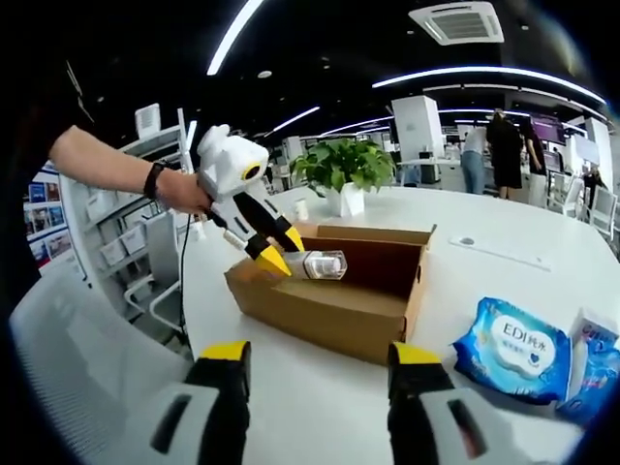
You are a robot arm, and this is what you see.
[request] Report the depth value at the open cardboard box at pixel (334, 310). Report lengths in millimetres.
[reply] 212
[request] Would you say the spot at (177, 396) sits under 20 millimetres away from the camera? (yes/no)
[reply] No
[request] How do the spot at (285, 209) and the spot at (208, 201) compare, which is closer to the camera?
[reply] spot at (208, 201)
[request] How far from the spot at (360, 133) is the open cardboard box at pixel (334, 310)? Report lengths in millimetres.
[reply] 6449
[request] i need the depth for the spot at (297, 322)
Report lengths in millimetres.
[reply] 271
